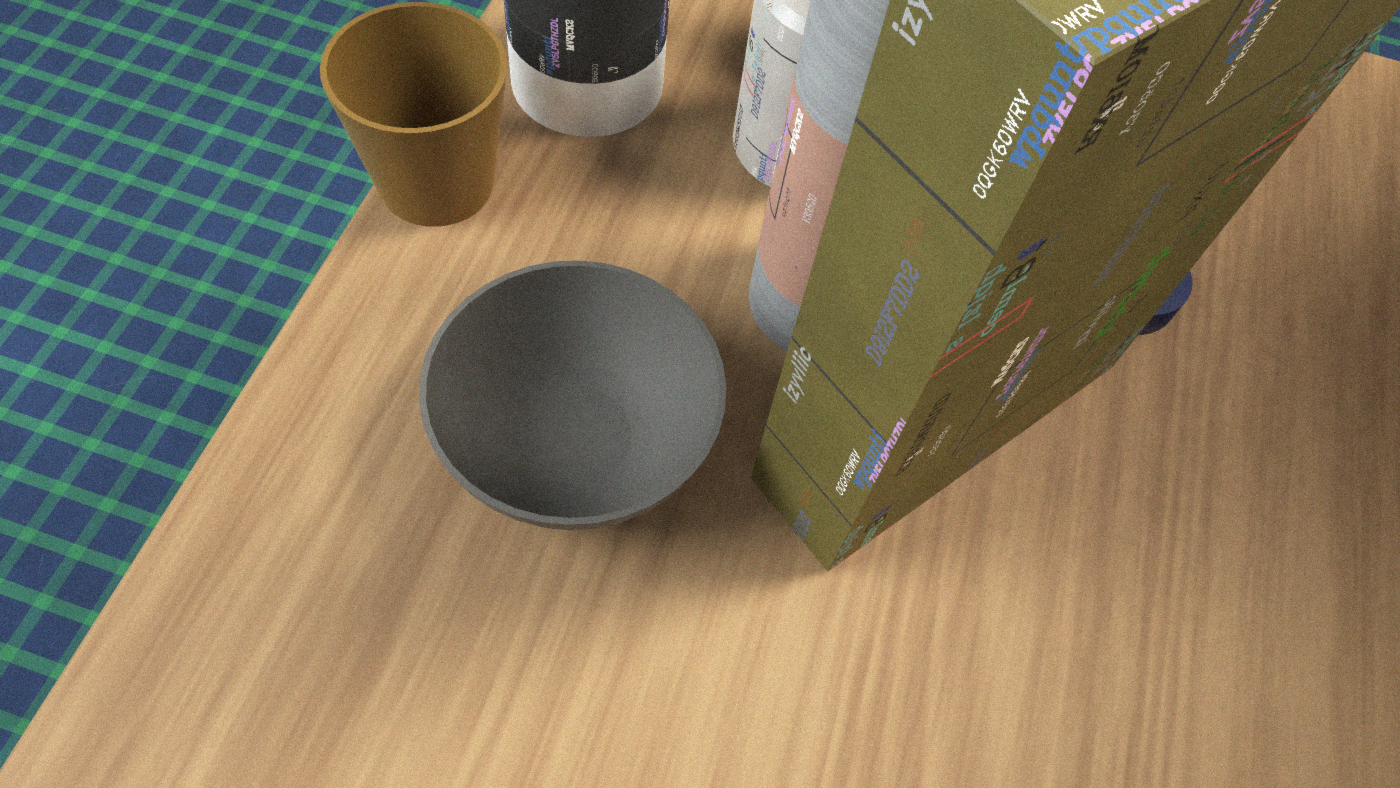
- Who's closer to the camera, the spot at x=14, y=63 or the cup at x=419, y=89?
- The cup at x=419, y=89
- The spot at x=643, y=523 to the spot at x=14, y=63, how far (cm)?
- About 140.4cm
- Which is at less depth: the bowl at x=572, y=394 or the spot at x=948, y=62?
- The spot at x=948, y=62
